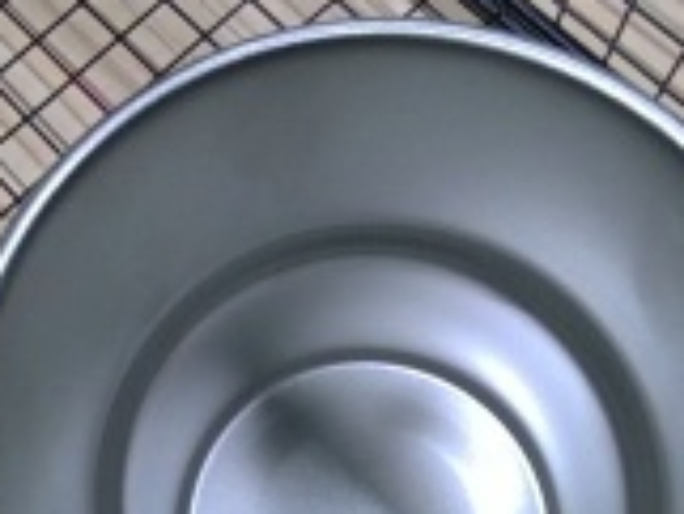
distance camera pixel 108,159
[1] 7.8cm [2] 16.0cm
[1] 7.8cm
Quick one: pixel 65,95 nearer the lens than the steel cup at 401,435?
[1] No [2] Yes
[1] No
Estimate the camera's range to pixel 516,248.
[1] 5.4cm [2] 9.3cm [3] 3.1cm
[2] 9.3cm
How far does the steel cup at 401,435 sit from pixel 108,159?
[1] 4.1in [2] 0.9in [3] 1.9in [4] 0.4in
[3] 1.9in
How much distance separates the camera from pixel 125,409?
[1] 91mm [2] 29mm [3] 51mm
[1] 91mm
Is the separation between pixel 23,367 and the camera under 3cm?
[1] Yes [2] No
[2] No
